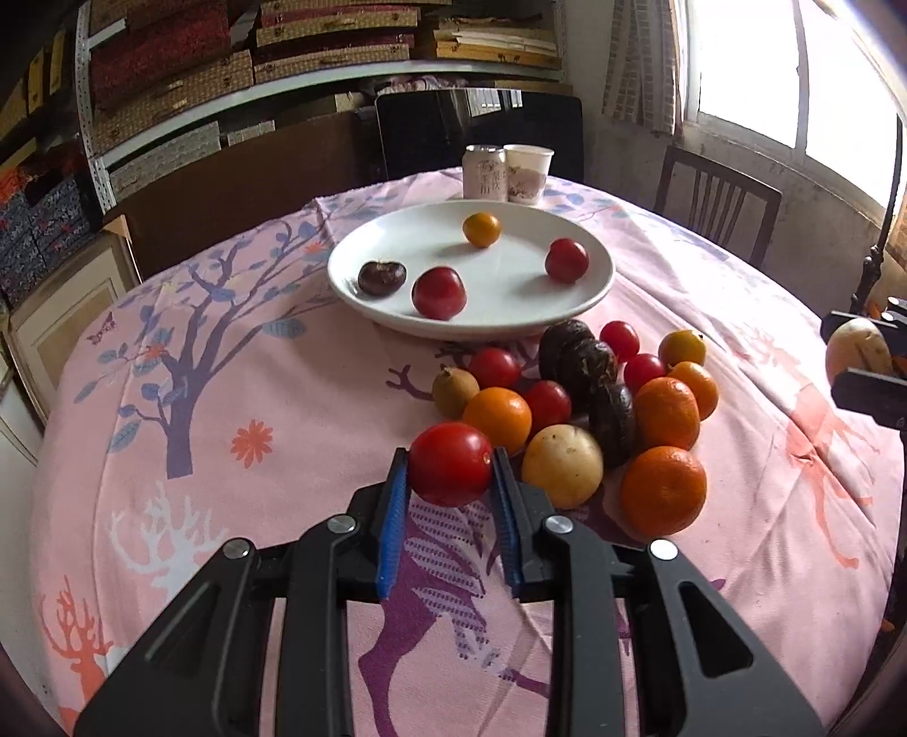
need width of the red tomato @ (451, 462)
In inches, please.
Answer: Something like 1.1 inches.
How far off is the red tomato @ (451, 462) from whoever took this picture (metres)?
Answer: It's roughly 0.108 metres from the lens.
